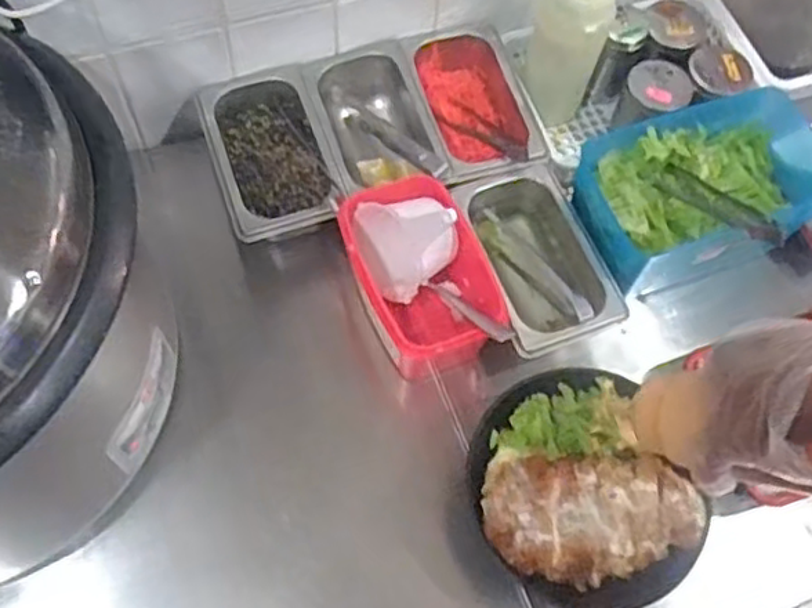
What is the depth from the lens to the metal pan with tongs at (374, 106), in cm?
78.9
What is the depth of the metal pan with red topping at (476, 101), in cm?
80.3
